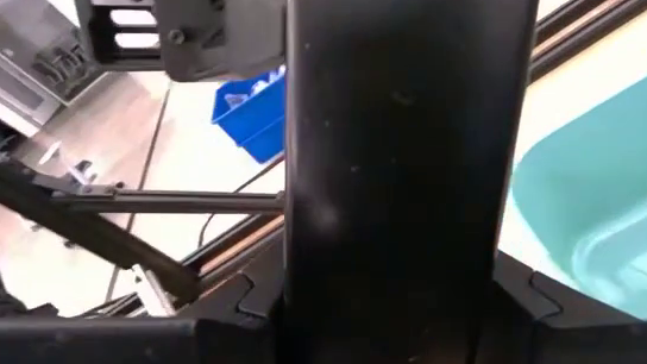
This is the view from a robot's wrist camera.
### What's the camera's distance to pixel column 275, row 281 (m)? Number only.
0.07

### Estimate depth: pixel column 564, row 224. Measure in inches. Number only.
11

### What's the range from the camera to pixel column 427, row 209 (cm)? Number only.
6

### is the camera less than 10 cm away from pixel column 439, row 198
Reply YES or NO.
YES

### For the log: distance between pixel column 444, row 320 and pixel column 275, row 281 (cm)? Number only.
3

